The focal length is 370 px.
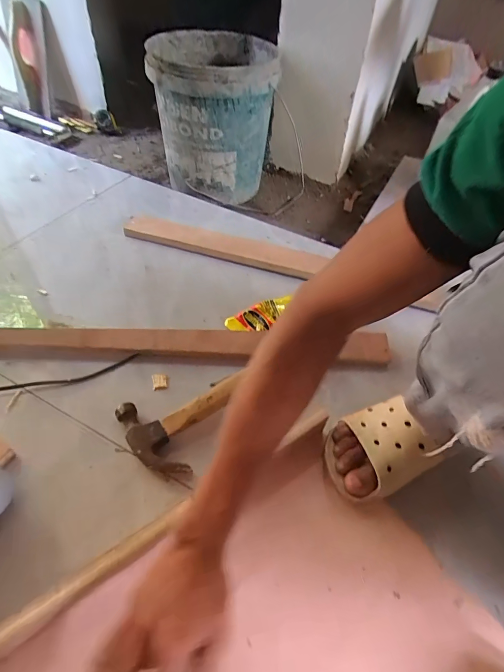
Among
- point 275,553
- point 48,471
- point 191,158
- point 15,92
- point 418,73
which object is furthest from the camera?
point 15,92

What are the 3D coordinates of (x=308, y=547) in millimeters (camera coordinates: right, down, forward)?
(65, 243, 428)

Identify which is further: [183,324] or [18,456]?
[183,324]

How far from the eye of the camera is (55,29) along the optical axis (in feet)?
4.20

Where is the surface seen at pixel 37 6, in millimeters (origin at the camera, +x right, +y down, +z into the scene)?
(-703, -1082, 1220)

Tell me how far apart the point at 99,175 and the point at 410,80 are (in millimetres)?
1084

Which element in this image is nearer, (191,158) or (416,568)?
(416,568)

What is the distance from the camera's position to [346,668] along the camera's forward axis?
1.193 feet

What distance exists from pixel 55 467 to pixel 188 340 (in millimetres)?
250

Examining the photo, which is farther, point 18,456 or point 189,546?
point 18,456

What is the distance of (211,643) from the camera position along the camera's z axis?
299 millimetres

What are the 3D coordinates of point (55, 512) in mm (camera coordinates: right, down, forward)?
(-235, 212, 445)

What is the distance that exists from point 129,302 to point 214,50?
0.61 meters

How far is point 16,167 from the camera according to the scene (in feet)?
3.62

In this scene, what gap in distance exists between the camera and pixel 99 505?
0.46 meters

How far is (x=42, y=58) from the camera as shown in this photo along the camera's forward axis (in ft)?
4.46

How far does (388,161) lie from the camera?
4.001ft

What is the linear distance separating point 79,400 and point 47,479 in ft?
0.38

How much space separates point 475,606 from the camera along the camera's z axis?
1.326 feet

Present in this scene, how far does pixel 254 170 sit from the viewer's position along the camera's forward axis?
0.95 m

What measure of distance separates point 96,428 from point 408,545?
0.43 metres

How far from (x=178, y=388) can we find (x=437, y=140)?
81.5 cm

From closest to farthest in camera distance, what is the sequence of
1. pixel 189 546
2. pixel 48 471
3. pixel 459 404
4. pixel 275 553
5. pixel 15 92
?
1. pixel 459 404
2. pixel 189 546
3. pixel 275 553
4. pixel 48 471
5. pixel 15 92
